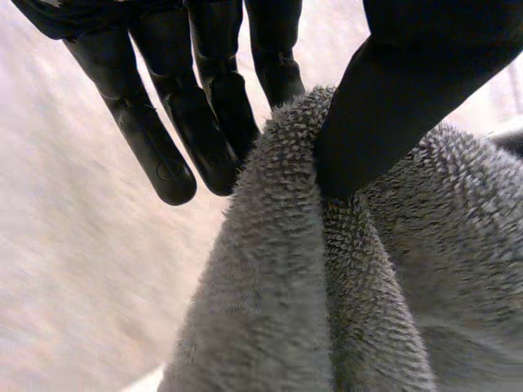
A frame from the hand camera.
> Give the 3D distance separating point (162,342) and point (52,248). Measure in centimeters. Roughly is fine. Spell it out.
Twenty-eight centimetres.
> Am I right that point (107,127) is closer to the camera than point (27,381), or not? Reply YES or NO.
NO.
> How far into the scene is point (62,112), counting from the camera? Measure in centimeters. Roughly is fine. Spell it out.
Fifty-nine centimetres.
